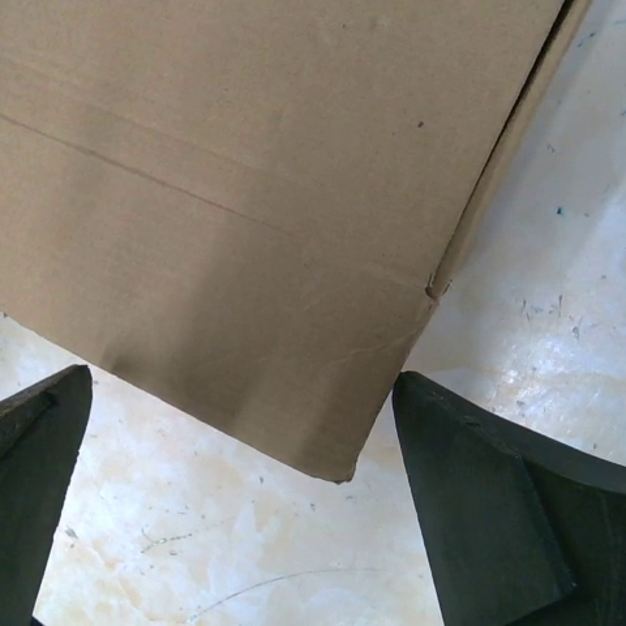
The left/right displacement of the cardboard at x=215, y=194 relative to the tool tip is 0.2 inches to the left.
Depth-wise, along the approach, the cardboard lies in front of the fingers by 1.4 inches.
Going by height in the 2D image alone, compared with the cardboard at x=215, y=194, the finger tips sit lower.
